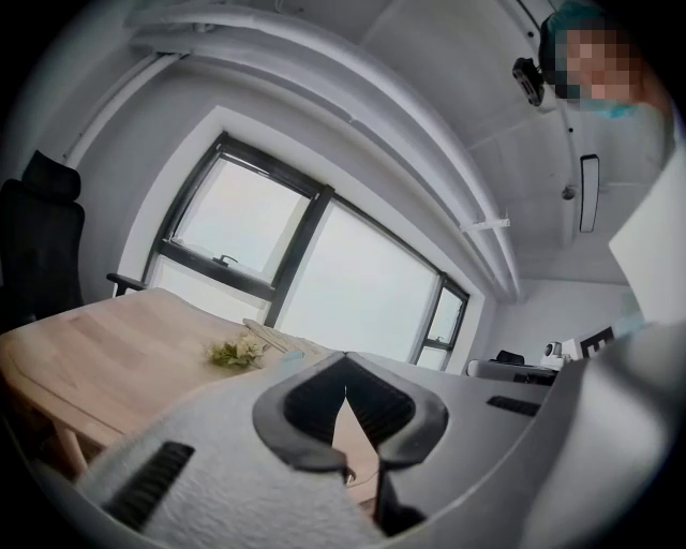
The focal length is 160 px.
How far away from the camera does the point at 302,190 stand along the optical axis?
42.92 inches

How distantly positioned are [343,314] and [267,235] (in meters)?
0.88

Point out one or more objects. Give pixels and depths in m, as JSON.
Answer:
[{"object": "flowers", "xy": [238, 352], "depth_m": 0.410}]

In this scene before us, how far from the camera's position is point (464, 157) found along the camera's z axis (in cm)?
72.1

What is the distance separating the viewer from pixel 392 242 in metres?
1.55

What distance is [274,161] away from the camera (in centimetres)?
98.6

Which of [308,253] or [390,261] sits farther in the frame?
[390,261]

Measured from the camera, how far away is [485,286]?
2.02 meters

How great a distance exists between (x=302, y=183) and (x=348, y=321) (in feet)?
3.87

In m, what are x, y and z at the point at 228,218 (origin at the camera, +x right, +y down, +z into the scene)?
(-0.789, -0.376, 0.942)

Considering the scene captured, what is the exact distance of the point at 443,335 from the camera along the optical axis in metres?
2.08

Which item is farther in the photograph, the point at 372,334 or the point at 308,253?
the point at 372,334

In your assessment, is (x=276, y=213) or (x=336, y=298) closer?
(x=276, y=213)

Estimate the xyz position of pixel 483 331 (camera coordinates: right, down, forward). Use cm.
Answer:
(238.6, 100.7, 216.3)

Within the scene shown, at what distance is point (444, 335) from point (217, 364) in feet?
8.61

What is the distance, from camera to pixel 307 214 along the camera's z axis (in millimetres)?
1107

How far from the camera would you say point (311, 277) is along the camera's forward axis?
122.7 cm

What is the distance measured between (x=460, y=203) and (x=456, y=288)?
57.27 inches
